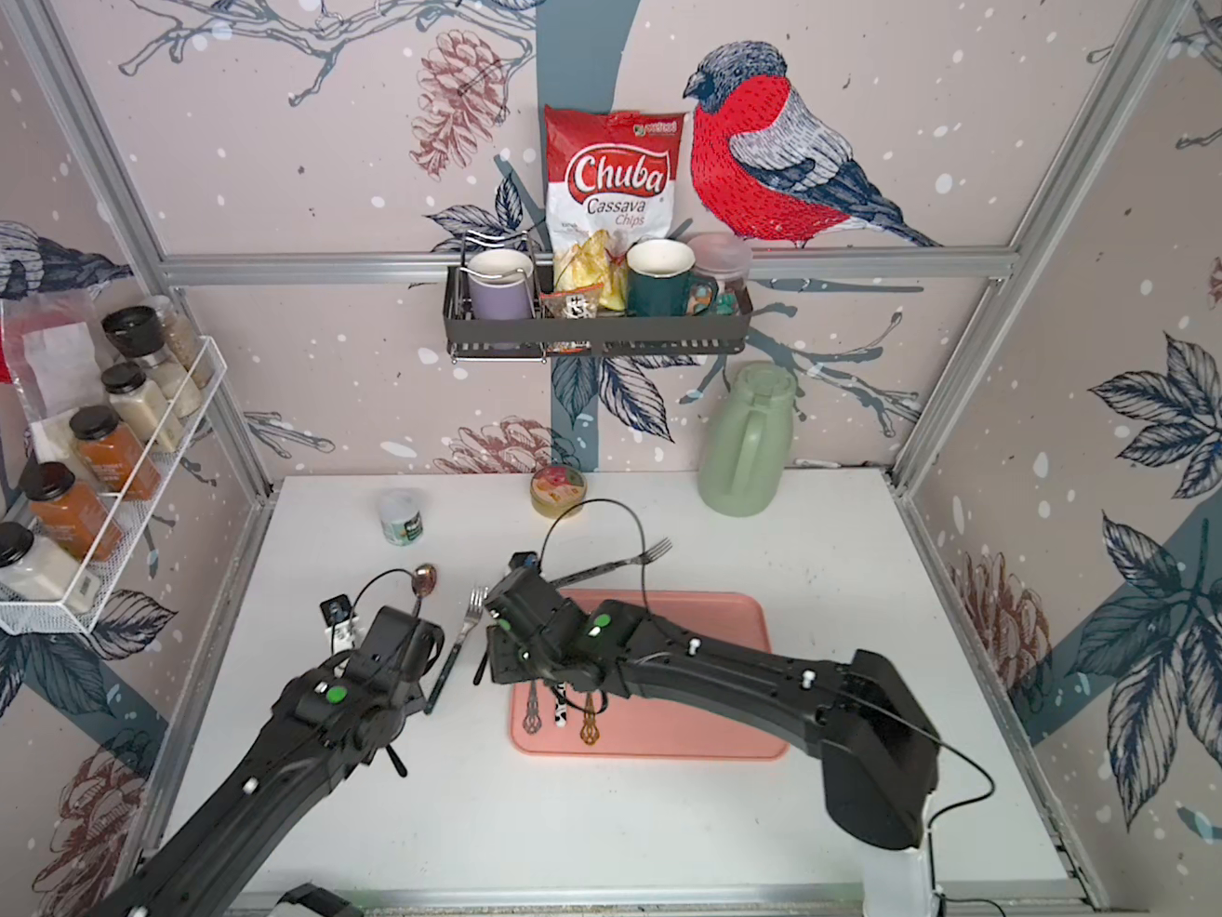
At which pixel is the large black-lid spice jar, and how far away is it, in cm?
(136, 331), 79.6 cm
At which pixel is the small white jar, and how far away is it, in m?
(402, 511), 1.112 m
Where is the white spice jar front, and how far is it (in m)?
(22, 564), 0.608 m
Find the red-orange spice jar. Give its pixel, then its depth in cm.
(114, 458), 72.2 cm
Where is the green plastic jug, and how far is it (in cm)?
(742, 461), 103.1 cm
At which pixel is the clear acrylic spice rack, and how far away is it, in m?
(51, 581), 0.630 m
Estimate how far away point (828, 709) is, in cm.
49.6
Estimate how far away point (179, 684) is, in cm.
102.7
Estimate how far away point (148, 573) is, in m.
0.952
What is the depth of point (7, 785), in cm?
70.0
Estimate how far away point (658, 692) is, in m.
0.590
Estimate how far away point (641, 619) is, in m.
0.618
